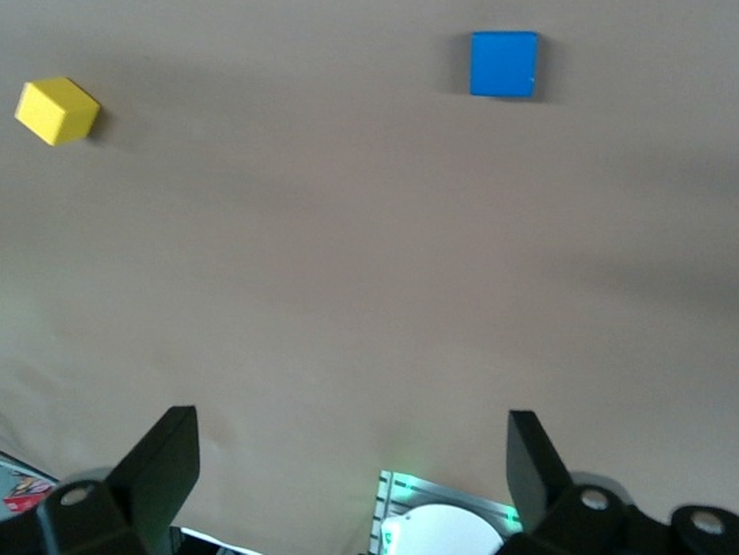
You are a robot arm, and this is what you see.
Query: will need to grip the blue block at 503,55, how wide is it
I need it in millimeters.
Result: 50
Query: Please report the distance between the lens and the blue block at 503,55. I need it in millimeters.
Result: 419
